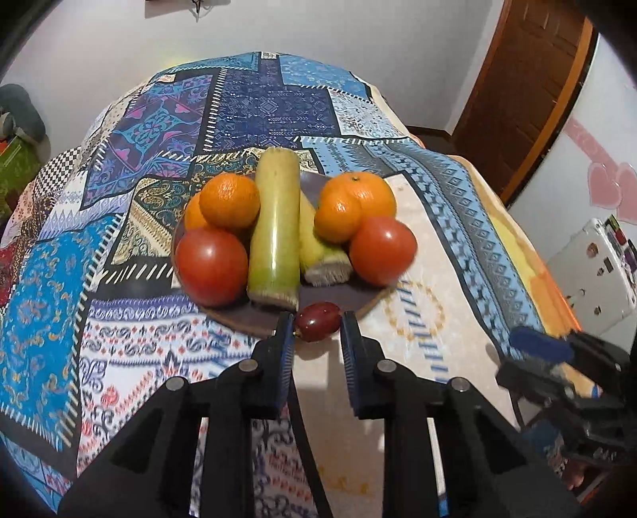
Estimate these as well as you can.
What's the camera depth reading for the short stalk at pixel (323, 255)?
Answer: That's 16.5 centimetres.
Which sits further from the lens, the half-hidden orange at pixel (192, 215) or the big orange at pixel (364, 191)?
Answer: The big orange, it's more distant.
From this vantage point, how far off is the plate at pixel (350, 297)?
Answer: Maybe 17.4 centimetres.
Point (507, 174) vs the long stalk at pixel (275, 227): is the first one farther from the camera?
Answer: yes
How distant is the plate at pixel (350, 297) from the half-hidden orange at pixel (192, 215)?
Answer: About 13.0 centimetres apart.
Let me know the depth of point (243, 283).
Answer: Roughly 14.3 centimetres from the viewpoint.
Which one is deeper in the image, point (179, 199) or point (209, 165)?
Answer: Point (209, 165) is more distant.
